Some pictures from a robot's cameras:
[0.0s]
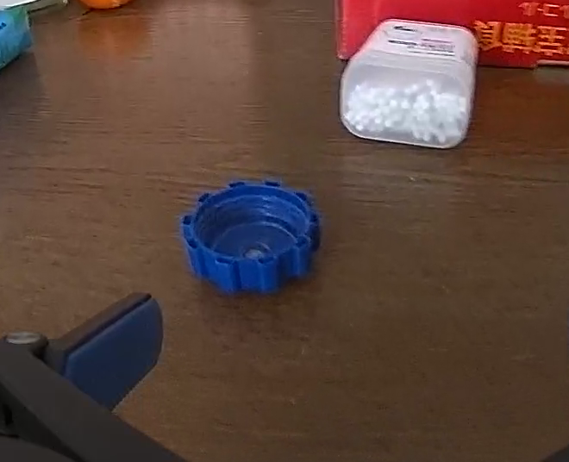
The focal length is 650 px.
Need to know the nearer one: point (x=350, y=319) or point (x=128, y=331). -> Point (x=128, y=331).
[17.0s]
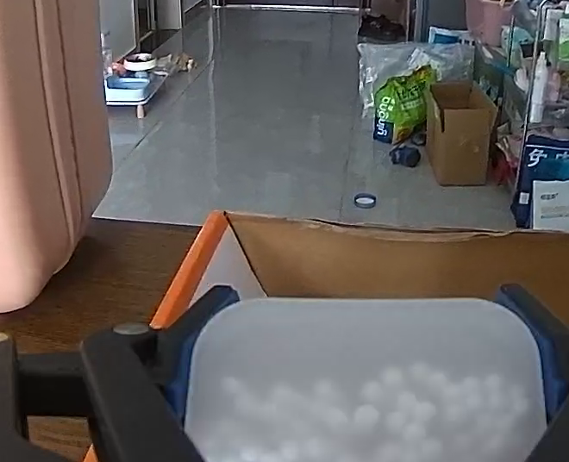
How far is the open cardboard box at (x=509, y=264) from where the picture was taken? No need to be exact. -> 0.31 meters.
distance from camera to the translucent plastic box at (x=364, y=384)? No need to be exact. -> 0.11 meters.
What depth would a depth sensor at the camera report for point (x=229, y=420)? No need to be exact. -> 0.11 meters.
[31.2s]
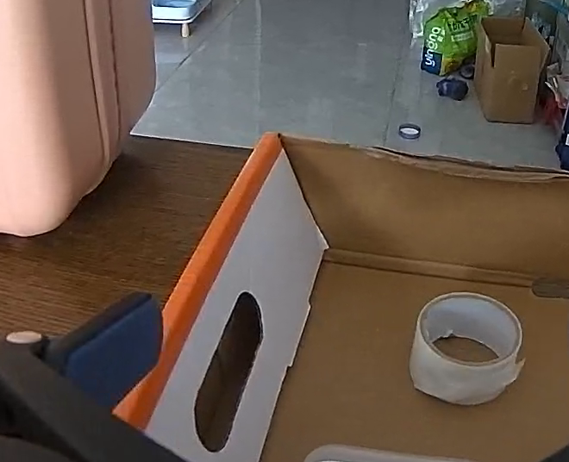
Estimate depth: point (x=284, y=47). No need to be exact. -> 2.50 meters.
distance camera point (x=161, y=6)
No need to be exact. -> 2.55 meters.
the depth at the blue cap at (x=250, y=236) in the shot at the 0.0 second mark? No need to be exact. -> 0.26 meters.
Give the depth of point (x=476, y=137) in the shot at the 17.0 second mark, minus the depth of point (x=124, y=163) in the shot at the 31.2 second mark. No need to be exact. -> 1.60 meters.
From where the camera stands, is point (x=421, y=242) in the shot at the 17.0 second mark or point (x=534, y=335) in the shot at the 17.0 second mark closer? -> Point (x=534, y=335) in the shot at the 17.0 second mark.
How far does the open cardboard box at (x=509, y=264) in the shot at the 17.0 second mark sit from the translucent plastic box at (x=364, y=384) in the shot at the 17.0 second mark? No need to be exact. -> 0.23 meters.
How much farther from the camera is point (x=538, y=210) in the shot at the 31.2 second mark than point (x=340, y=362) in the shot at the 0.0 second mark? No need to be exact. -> 0.06 meters.
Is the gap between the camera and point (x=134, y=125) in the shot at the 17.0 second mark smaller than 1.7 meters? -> No.
